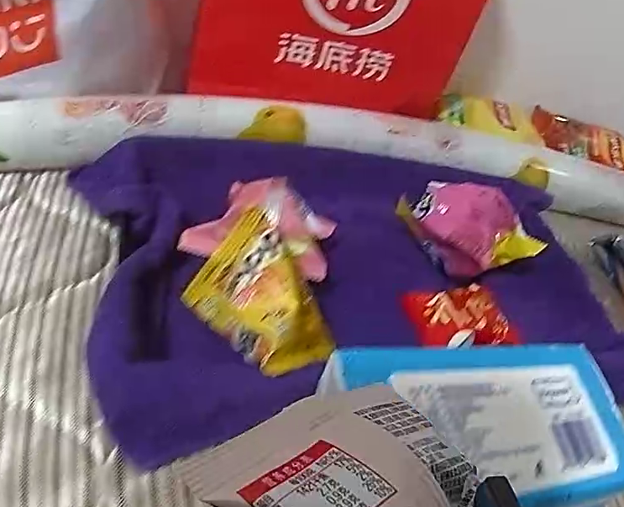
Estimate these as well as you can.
1. Determine whether the purple cloth at (x=228, y=378) or pixel (x=619, y=316) is closer to the camera.
the purple cloth at (x=228, y=378)
2. Measure how far pixel (x=10, y=475) and the purple cloth at (x=228, y=378) are from each other.
11.6 centimetres
3. what's the real distance pixel (x=32, y=63) to pixel (x=171, y=278)
20.1 centimetres
4. Is pixel (x=518, y=89) or is pixel (x=32, y=63) the farther one from the camera?
pixel (x=518, y=89)
5. From the camera's point of view, which is nearer: pixel (x=171, y=278) or pixel (x=10, y=475)?
pixel (x=10, y=475)
6. Estimate the distance that separates pixel (x=552, y=352) and pixel (x=619, y=316).
21.7 centimetres
